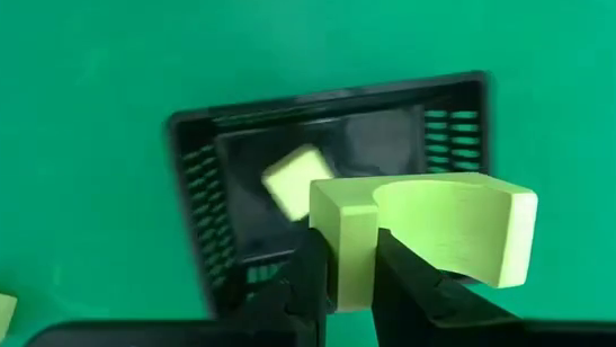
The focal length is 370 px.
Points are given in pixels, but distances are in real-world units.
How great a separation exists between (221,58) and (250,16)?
0.027 metres

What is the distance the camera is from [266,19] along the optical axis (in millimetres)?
201

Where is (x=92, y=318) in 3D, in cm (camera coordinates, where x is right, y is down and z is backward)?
(-13.4, 9.0, -22.4)

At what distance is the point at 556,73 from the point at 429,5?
0.327 feet

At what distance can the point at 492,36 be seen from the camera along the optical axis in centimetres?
22.4

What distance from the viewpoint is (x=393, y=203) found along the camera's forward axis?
10.5 centimetres

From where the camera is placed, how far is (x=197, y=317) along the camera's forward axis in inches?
9.37

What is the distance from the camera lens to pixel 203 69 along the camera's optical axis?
0.202m

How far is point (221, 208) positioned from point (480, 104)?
0.144m

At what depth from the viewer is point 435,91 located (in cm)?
17.7

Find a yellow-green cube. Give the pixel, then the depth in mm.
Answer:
[297,179], 179 mm

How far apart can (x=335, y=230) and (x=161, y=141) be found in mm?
154

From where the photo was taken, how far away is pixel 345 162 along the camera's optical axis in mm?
223

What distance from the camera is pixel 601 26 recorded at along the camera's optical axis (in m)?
0.233

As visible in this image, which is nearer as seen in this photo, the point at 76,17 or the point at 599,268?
the point at 76,17

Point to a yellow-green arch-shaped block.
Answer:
(431, 231)

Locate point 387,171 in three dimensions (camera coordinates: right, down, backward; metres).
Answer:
(0.050, -0.001, -0.228)

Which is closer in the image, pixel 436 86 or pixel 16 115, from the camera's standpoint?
pixel 436 86
